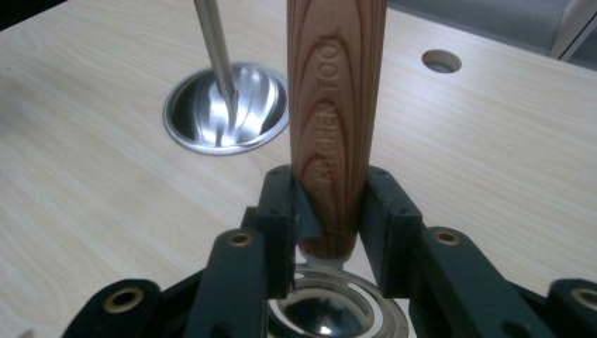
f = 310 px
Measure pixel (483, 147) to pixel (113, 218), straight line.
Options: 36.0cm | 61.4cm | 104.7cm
36.0cm
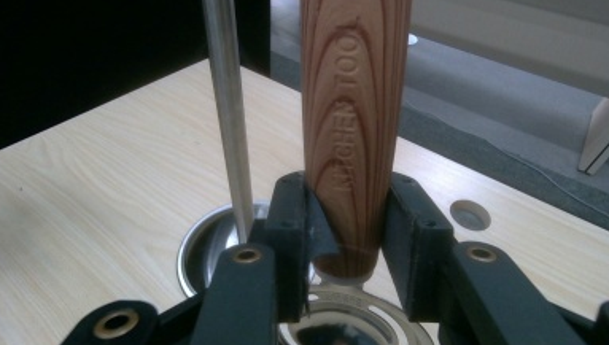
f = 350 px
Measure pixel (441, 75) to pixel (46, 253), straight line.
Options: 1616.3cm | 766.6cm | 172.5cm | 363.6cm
172.5cm
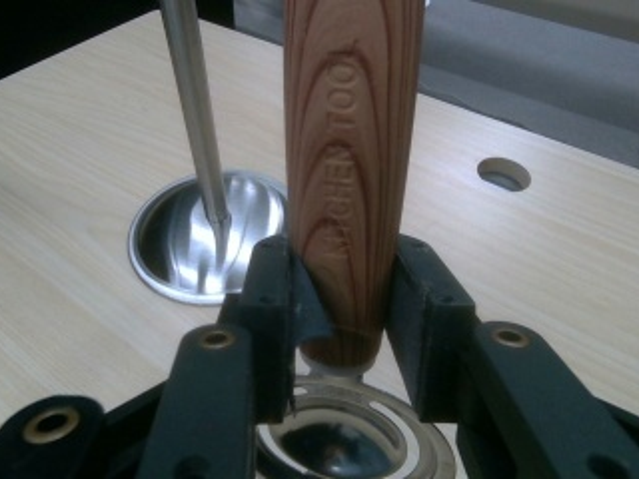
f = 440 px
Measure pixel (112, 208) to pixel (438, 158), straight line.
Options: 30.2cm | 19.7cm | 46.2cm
30.2cm
